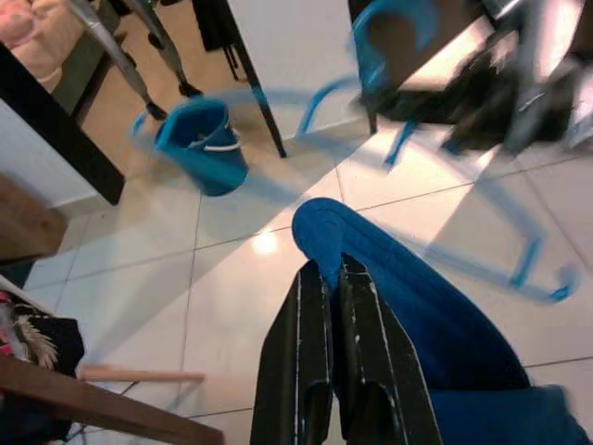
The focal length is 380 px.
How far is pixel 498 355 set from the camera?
0.139 metres

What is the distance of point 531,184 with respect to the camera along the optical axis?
1.080 m

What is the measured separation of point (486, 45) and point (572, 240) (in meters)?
0.909

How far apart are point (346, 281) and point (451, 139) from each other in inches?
9.41

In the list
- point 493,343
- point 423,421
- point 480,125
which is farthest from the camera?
point 480,125

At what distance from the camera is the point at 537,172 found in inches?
43.25

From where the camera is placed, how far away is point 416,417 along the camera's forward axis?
0.201 ft

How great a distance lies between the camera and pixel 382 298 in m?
0.083

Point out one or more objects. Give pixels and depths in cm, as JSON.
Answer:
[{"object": "blue garment", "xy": [418, 306], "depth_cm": 13.5}]

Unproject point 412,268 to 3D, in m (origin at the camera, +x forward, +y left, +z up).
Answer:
(0.132, -0.040, -0.016)

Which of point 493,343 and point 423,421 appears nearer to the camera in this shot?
point 423,421

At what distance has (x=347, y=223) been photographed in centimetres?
12.1

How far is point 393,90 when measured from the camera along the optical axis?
0.292 metres

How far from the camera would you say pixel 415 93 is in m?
0.286

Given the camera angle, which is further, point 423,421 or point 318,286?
point 318,286

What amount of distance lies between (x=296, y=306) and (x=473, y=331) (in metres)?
0.089

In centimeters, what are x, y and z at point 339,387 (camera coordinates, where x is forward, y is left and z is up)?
(7.5, -0.8, -3.3)

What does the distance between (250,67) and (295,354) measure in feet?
4.011
